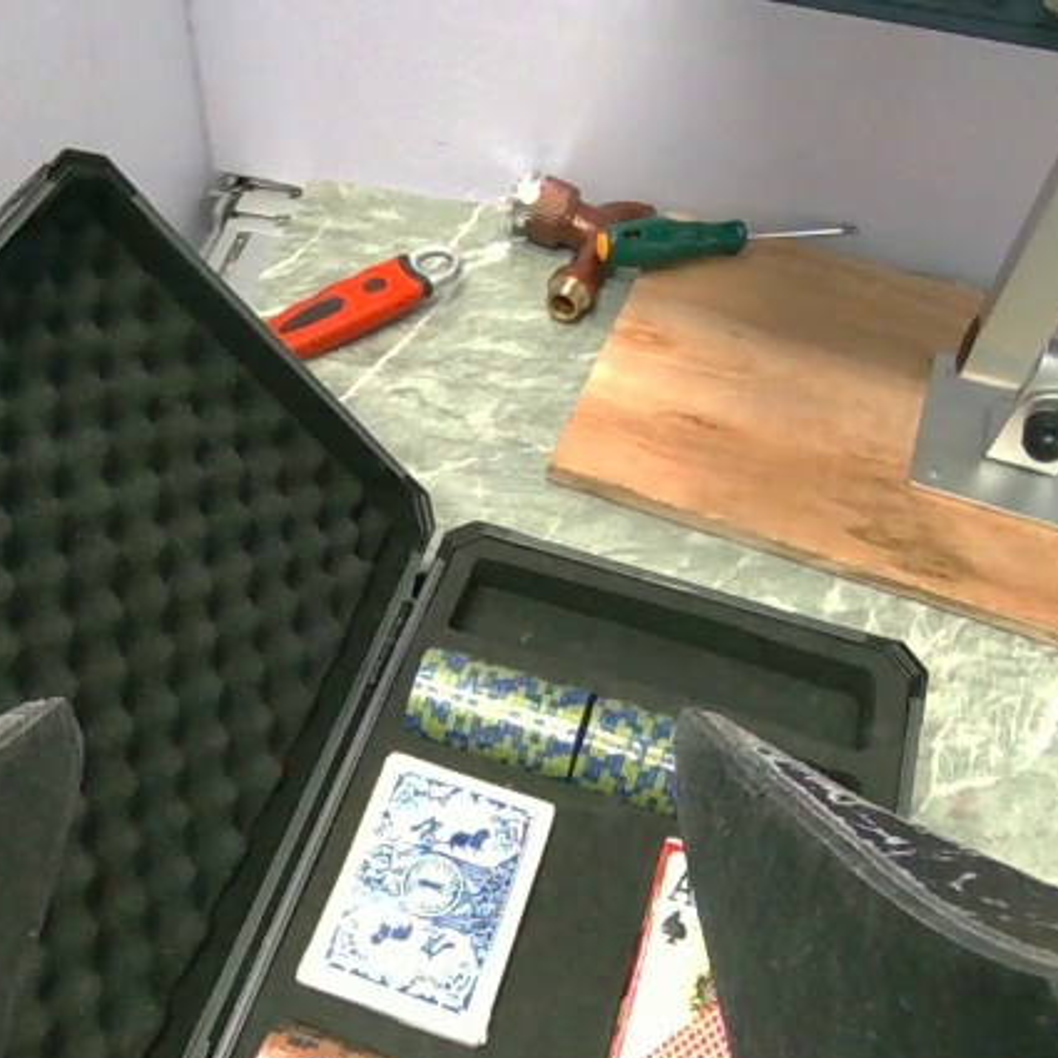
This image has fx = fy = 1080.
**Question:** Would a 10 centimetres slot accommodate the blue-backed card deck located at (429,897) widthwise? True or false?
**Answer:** true

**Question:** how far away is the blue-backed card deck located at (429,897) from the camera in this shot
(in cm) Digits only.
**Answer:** 38.0

